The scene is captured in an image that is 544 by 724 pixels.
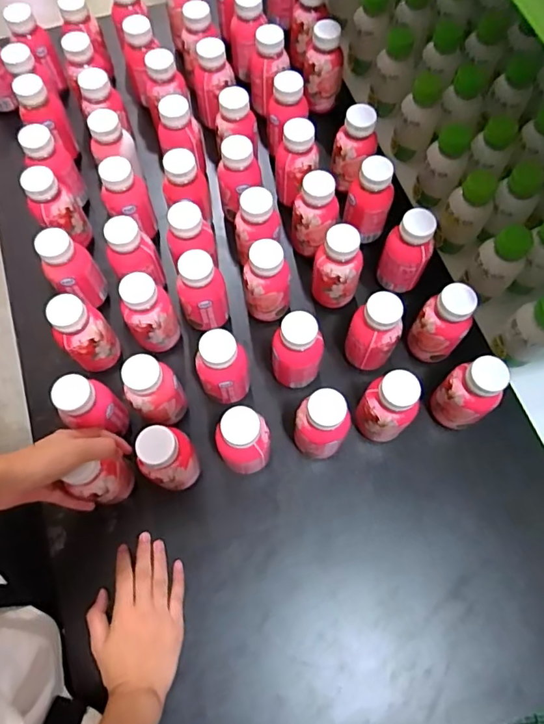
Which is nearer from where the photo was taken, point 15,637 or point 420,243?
point 15,637

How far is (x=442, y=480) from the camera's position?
24.28 inches

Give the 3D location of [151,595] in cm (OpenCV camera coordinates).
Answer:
(-12.9, 25.2, 54.1)

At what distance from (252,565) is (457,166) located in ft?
1.94

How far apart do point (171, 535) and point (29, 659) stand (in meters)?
0.18

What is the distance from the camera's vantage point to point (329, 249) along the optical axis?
0.59m

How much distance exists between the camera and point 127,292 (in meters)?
0.56

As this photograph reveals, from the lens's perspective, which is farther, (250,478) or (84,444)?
(250,478)

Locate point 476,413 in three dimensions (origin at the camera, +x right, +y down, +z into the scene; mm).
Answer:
(227, 57, 559)

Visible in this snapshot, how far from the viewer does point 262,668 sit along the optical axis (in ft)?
1.76

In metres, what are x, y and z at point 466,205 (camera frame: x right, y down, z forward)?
(0.260, -0.211, 0.673)

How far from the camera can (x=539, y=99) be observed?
0.80 metres

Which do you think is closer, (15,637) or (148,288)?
(15,637)

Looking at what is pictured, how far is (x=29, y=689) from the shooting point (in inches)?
17.14

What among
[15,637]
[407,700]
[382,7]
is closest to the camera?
[15,637]

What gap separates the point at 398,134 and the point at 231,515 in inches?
24.18

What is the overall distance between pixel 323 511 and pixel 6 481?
13.42 inches

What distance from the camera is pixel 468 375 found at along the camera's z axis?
1.755ft

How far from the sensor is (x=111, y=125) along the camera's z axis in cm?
65.8

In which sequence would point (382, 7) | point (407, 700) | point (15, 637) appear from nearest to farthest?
1. point (15, 637)
2. point (407, 700)
3. point (382, 7)

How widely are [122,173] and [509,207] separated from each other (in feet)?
1.69

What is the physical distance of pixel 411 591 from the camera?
0.57 meters

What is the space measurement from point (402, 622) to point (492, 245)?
0.46 metres
